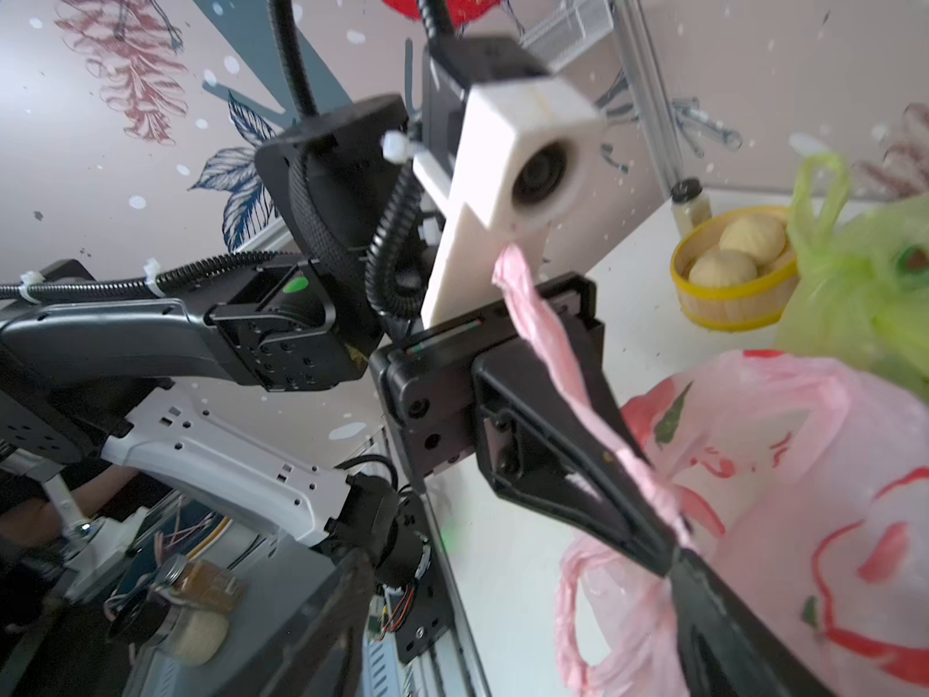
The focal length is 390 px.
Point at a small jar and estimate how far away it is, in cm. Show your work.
Pixel: (691, 209)
Edges: (682, 180), (697, 225)
Size in the image = sqrt((697 - 682)**2 + (225 - 180)**2) = 47 px
Physical size ~ 6.7 cm
Depth = focal length * physical size / size in the image = 390 * 6.7 / 47 = 55.6 cm
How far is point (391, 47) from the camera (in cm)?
57.5
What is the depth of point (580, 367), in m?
0.136
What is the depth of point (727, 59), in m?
0.619
